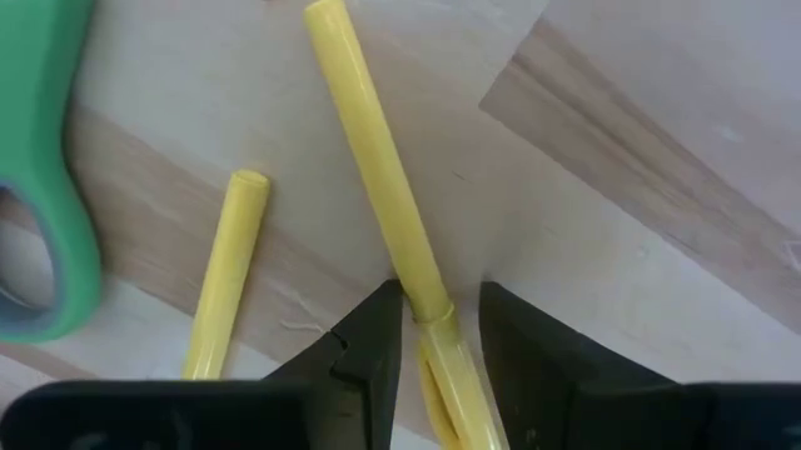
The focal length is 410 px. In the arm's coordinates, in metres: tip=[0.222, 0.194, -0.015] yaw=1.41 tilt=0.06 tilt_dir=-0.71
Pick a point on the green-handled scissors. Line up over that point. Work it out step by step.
Green-handled scissors: pixel (43, 24)
Going straight down, the gripper lands at: (441, 296)
Gap right in the picture ≈ -0.083 m
Gap up in the picture ≈ 0.066 m
Picture right, in the arm's axes = (cos(yaw), sin(yaw)) = (cos(1.41), sin(1.41)) = (0.160, 0.987)
Picture up, in the arm's axes = (-sin(yaw), cos(yaw)) = (-0.987, 0.160)
Move = gap right × picture right + gap up × picture up = -0.083 × (0.160, 0.987) + 0.066 × (-0.987, 0.160) = (-0.078, -0.071) m
Target = tip + move = (0.222, 0.194) + (-0.078, -0.071) = (0.144, 0.123) m
Distance to move = √((-0.078)² + (-0.071)²) = 0.105 m
Lined up before the move (within 0.02 m)? 0.105 ≥ 0.02, so no
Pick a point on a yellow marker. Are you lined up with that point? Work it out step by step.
Yellow marker: pixel (248, 185)
Going straight down, the gripper lands at: (441, 296)
Gap right in the picture ≈ -0.047 m
Gap up in the picture ≈ 0.031 m
Picture right, in the arm's axes = (cos(yaw), sin(yaw)) = (cos(1.41), sin(1.41)) = (0.160, 0.987)
Picture up, in the arm's axes = (-sin(yaw), cos(yaw)) = (-0.987, 0.160)
Move = gap right × picture right + gap up × picture up = -0.047 × (0.160, 0.987) + 0.031 × (-0.987, 0.160) = (-0.038, -0.041) m
Target = tip + move = (0.222, 0.194) + (-0.038, -0.041) = (0.184, 0.153) m
Distance to move = √((-0.038)² + (-0.041)²) = 0.056 m
Lined up (within 0.02 m)? 0.056 ≥ 0.02, so no
